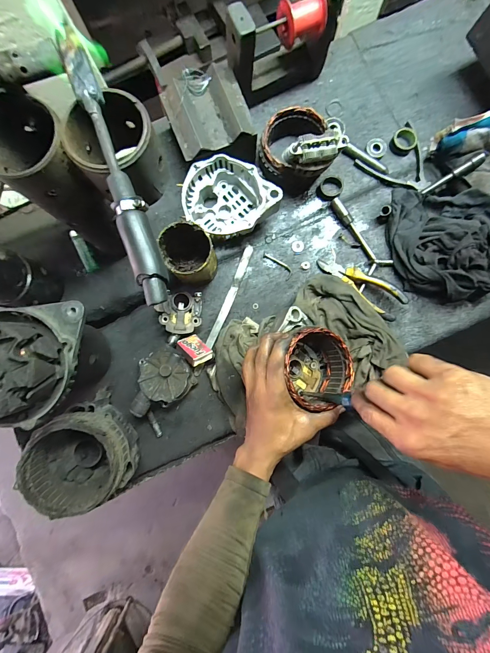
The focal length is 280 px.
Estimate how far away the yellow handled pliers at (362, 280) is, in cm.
48.1
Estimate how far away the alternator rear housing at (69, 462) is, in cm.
42.4
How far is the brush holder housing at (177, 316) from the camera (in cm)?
48.3
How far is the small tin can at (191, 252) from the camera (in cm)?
43.1
